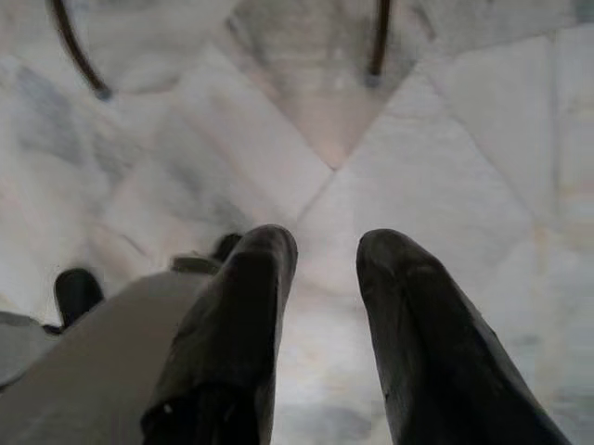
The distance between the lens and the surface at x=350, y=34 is 616 millimeters.
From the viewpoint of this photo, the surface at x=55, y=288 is 619 millimeters away.
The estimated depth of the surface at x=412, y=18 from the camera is 618 millimeters.
